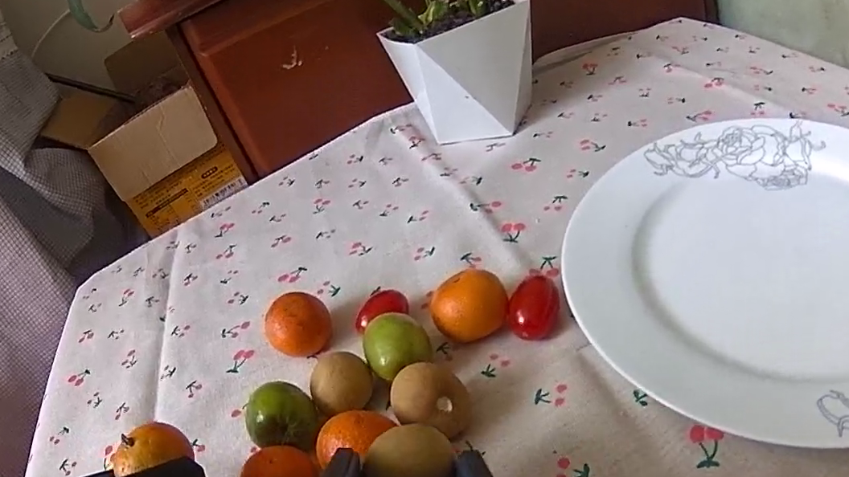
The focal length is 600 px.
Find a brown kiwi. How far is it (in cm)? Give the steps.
Position in the image: (342, 379)
Edge pixels: (310, 389), (371, 375)
Span in pixels = √((371 − 310)² + (389 − 375)²) = 63 px
Physical span ≈ 2.5 cm
Depth = focal length × physical span / span in pixels = 600 × 2.5 / 63 = 23.8 cm
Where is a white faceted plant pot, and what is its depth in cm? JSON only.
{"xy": [467, 78], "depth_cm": 35.7}
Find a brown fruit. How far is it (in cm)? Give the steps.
Position in the image: (427, 393)
Edge pixels: (391, 384), (471, 410)
Span in pixels = √((471 − 391)² + (410 − 384)²) = 84 px
Physical span ≈ 3.0 cm
Depth = focal length × physical span / span in pixels = 600 × 3.0 / 84 = 21.4 cm
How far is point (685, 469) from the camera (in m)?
0.179
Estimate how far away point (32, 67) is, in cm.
56.6
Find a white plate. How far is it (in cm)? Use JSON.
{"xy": [789, 281], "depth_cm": 21.0}
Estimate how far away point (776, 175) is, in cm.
25.4
